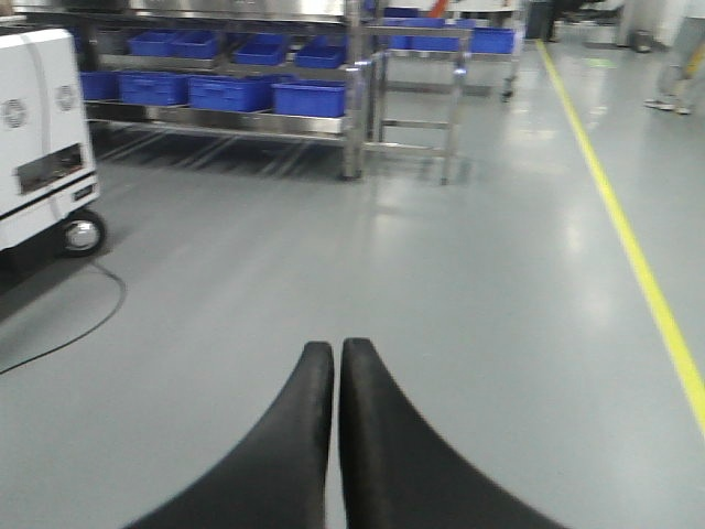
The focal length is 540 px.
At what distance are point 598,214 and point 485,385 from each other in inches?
58.45

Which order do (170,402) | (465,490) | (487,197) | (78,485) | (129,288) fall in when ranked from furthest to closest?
(487,197), (129,288), (170,402), (78,485), (465,490)

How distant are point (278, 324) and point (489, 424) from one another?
0.711 metres

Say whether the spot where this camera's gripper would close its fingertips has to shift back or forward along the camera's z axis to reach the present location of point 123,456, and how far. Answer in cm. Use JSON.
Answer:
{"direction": "forward", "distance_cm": 113.1}

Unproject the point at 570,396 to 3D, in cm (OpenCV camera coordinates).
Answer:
(62.0, 41.8, 147.1)

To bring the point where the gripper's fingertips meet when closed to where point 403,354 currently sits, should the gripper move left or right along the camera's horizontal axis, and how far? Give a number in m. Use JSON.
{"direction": "right", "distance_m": 0.193}

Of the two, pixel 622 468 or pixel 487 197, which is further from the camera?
pixel 487 197

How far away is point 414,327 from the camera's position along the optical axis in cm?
174.5

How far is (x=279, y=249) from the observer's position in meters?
2.226

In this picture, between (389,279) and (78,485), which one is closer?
(78,485)

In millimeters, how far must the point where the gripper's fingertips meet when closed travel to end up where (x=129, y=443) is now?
1341

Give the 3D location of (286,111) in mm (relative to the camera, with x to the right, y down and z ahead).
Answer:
(-269, -671, 2842)

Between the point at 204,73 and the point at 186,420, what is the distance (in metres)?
2.542

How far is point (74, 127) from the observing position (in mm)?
1968

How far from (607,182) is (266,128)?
6.176 ft

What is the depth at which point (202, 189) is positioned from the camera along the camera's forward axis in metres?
2.843

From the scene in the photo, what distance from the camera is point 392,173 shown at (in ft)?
10.223

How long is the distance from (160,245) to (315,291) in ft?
2.427

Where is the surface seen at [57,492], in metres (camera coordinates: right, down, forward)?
(-0.593, 0.532, 1.162)

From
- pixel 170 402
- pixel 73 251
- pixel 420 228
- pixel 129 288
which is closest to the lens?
pixel 170 402

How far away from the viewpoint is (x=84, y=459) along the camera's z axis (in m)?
1.242

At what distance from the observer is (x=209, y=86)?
2.875 metres

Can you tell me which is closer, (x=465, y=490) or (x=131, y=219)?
(x=465, y=490)

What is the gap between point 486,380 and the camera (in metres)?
1.523

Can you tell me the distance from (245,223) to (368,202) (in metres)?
0.636

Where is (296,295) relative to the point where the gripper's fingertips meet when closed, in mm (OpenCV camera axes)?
(-147, 164, 1788)

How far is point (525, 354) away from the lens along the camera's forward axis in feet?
5.356
